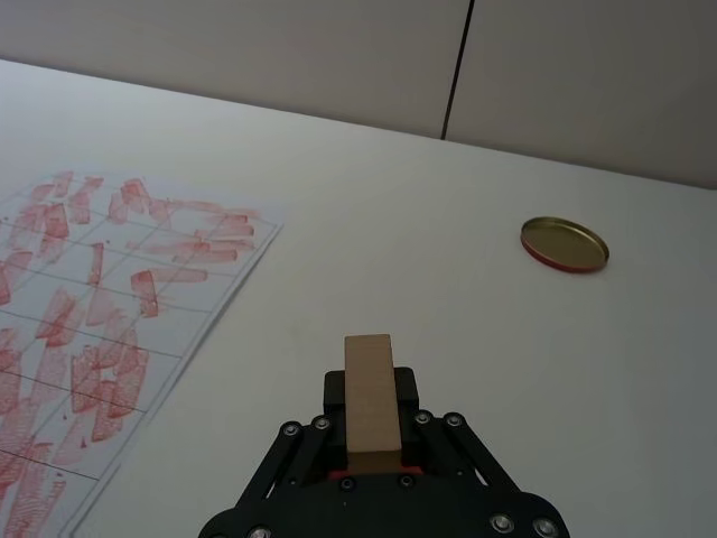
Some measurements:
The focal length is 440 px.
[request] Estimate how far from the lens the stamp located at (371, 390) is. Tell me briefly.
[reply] Roughly 15.4 cm.
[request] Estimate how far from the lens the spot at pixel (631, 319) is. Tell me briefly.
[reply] Roughly 28.2 cm.
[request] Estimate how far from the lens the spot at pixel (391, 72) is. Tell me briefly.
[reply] Roughly 44.4 cm.
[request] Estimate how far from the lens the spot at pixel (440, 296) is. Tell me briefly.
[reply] Roughly 28.4 cm.
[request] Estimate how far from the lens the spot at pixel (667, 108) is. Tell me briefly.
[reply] Roughly 40.4 cm.
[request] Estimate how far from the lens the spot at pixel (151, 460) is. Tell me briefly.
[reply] Roughly 18.9 cm.
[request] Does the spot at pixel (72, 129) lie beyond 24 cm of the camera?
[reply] Yes.
